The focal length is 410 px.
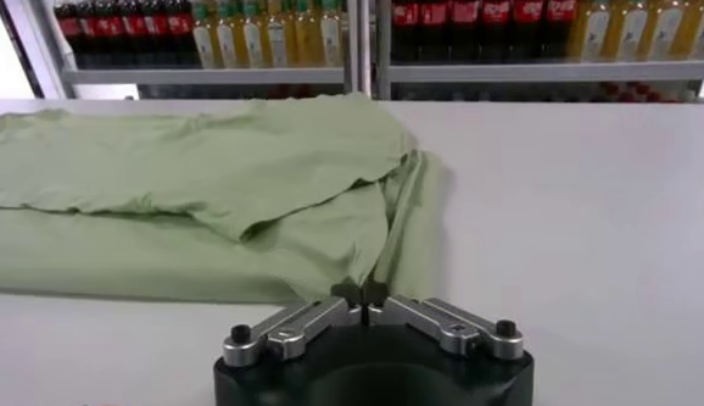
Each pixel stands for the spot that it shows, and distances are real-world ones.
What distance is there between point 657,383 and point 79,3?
145.2 centimetres

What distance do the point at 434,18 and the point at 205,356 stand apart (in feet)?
3.144

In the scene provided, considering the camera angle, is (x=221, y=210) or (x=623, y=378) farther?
(x=221, y=210)

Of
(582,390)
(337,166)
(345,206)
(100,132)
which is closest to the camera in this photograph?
(582,390)

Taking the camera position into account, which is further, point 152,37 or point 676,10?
point 152,37

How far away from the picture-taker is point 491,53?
0.987 meters

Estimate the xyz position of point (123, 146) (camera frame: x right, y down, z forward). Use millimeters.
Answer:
(-266, -65, 466)

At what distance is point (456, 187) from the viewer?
0.352 m

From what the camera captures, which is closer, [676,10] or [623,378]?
[623,378]

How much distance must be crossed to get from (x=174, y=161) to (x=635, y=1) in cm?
100.0

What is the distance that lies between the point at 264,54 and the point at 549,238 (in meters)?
0.983

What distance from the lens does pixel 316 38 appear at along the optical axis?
1.047 meters

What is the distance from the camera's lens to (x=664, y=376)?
192 millimetres

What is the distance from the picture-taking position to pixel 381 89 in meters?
1.046

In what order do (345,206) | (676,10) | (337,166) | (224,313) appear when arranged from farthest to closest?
(676,10) → (337,166) → (345,206) → (224,313)

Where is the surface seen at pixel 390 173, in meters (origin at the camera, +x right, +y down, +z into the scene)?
(0.035, -0.027, 0.374)

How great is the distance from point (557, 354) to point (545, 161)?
0.226m

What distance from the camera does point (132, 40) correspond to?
1144 mm

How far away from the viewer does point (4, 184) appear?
396 mm

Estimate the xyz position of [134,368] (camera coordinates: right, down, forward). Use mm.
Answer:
(-115, 87, 211)

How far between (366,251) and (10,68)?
255.5cm

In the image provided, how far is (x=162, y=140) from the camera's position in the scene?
474 millimetres

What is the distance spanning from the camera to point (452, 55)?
1.010 m
